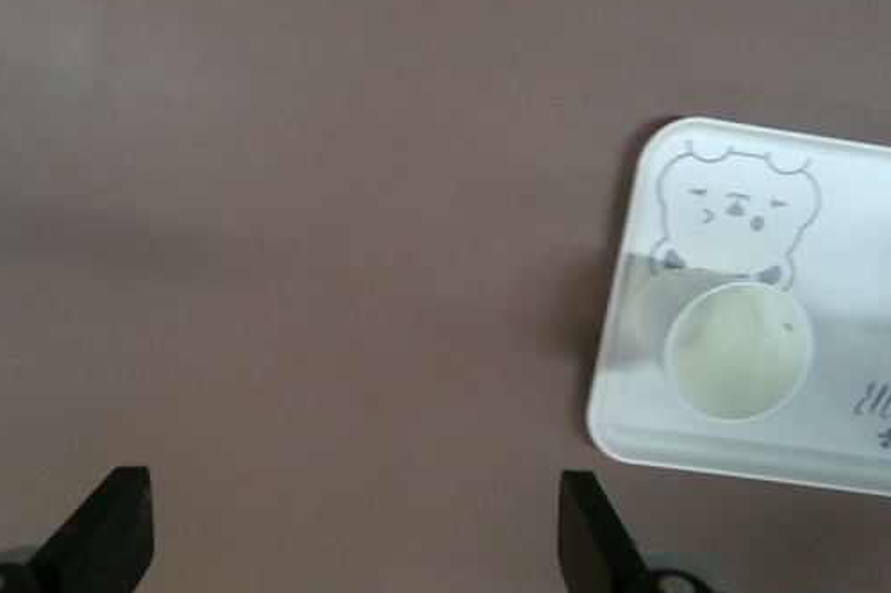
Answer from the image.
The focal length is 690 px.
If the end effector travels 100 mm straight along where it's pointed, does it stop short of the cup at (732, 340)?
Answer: yep
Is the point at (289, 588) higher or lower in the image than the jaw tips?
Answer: lower
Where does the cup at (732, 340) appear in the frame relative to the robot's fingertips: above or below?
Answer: above
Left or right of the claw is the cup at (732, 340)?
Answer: right
